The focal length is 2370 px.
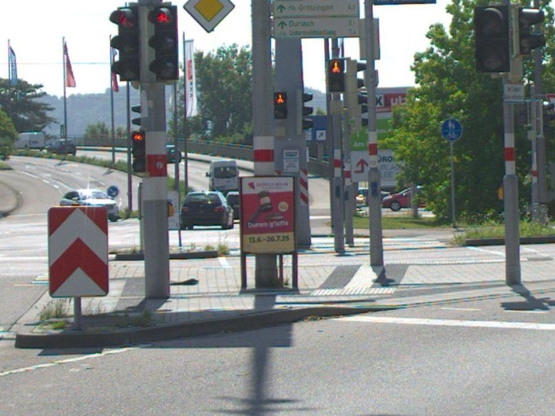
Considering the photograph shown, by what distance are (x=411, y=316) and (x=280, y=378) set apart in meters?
5.72

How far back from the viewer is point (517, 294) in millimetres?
25212

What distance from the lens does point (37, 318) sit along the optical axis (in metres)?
23.7

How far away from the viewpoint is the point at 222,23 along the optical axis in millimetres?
25618

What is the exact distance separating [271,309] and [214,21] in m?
3.71

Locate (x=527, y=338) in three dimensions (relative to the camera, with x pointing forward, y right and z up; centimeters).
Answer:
(2024, 214, -111)

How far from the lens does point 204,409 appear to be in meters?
15.1

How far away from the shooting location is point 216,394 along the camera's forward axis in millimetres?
16112

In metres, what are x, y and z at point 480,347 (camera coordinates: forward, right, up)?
(19.46, 1.67, -1.14)

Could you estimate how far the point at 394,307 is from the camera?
23.9m

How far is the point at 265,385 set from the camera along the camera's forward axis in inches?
653

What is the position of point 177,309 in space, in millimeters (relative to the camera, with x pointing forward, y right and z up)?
(24184, -1016, -1031)

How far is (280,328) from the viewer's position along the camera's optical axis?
21.6 metres

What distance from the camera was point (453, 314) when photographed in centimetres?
2300
